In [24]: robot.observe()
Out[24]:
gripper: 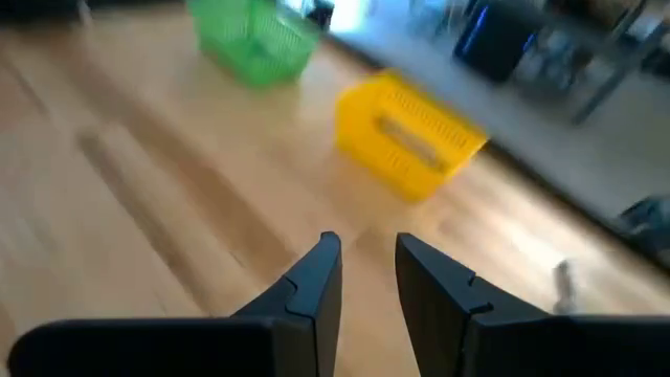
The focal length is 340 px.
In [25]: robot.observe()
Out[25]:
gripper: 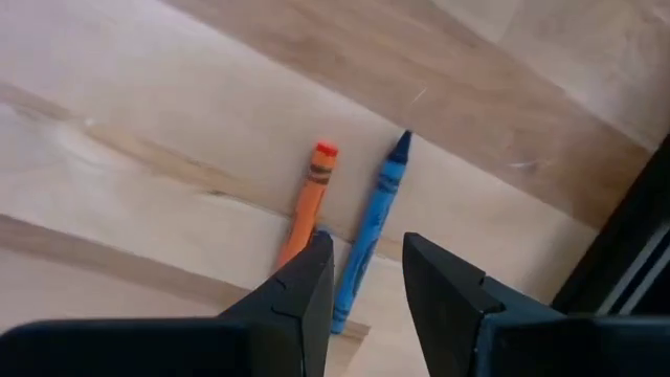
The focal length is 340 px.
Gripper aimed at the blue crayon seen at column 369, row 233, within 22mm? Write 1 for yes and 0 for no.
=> 1
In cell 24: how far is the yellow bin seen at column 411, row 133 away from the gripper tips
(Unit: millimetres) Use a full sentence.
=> The yellow bin seen at column 411, row 133 sits 357mm from the gripper's fingertips.
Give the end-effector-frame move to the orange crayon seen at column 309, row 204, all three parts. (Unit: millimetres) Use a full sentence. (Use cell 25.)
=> To bring the fingertips to the orange crayon seen at column 309, row 204, the gripper must move 23mm to the left, 4mm up and 25mm forward.
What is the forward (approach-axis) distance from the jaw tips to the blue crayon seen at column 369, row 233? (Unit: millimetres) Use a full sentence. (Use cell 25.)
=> The axial distance from the jaws to the blue crayon seen at column 369, row 233 is 28mm.
